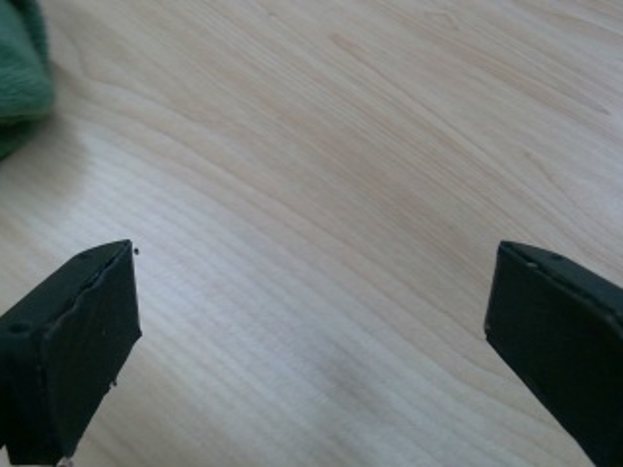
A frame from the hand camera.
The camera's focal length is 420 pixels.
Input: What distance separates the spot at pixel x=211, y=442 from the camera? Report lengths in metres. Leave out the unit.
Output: 0.138
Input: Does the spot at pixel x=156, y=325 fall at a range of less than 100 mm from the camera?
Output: no
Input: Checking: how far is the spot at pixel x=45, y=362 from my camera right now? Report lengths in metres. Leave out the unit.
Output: 0.058
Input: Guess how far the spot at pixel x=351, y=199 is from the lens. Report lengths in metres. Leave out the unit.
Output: 0.189
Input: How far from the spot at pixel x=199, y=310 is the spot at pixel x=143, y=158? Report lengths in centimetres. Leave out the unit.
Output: 7.3
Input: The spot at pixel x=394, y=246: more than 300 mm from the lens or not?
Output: no
